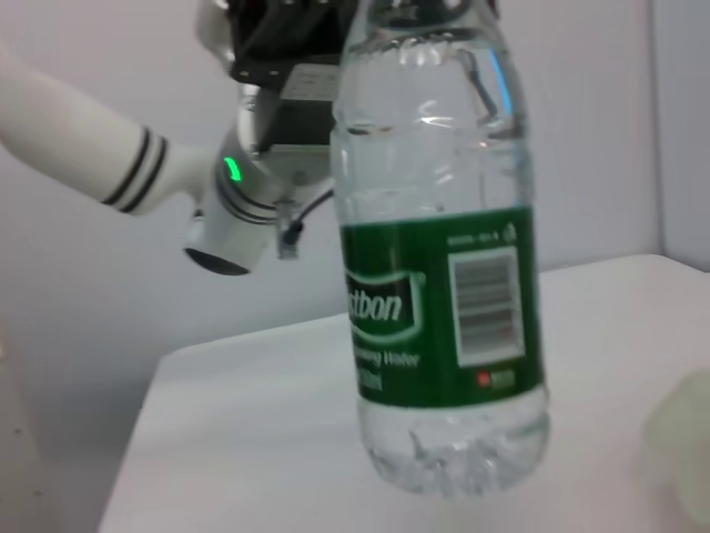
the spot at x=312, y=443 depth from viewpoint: 51.3 centimeters
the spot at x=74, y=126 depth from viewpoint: 39.2 centimeters
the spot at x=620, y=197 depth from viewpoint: 81.5 centimeters
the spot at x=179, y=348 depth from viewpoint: 78.0 centimeters
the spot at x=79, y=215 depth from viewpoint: 72.7 centimeters
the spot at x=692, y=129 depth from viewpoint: 73.0 centimeters
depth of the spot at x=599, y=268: 80.4 centimeters
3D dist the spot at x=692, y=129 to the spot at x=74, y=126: 62.5 centimeters
